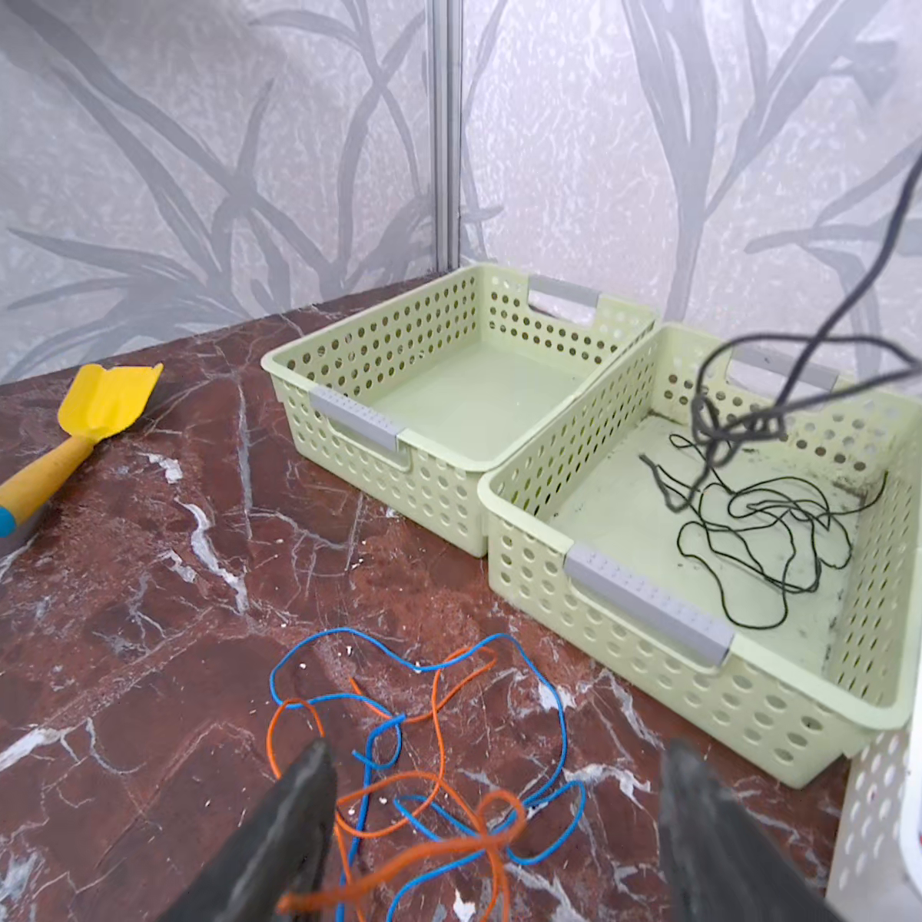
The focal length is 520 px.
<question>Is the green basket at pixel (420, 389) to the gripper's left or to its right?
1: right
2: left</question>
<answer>2</answer>
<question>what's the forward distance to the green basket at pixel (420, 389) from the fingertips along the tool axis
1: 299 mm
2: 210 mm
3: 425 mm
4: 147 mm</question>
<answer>3</answer>
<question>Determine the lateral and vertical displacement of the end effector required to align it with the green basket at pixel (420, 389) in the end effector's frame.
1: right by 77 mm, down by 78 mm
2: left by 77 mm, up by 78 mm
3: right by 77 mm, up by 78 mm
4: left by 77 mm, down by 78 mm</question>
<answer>4</answer>
